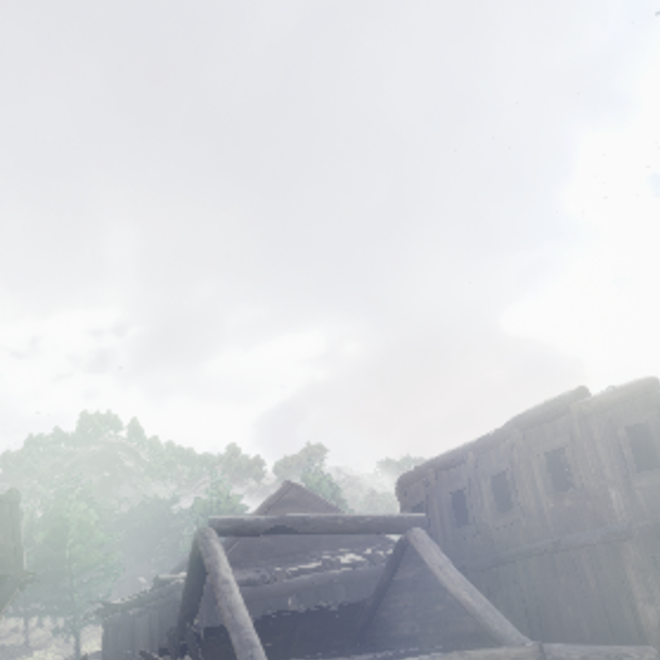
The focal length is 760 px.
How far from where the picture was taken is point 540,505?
56.5 ft

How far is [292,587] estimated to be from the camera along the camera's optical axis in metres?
28.0

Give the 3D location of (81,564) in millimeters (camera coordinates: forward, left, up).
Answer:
(44599, 14272, -13846)

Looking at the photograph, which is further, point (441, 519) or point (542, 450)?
point (441, 519)

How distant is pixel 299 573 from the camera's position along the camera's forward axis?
100ft

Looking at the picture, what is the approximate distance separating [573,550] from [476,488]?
12.6ft

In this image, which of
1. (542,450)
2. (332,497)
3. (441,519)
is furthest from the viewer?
(332,497)

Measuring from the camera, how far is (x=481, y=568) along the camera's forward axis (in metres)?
19.2

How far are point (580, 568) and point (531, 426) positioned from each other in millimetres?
3256

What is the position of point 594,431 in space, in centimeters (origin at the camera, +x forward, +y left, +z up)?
(1577, -560, -224)

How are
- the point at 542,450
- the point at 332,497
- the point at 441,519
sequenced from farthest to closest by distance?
the point at 332,497 > the point at 441,519 > the point at 542,450

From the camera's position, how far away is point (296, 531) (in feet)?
56.1

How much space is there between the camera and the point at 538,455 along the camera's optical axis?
17.1 meters

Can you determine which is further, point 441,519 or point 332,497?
point 332,497

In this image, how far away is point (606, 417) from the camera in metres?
16.1

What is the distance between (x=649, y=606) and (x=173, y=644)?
947 centimetres

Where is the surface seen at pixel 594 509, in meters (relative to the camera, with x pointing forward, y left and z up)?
(15.64, -5.54, -3.83)

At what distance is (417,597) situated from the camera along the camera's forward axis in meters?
17.1

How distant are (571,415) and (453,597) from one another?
455cm

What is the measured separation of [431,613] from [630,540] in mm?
4486

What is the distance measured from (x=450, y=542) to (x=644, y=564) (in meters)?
6.69

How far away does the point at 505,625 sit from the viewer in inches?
539
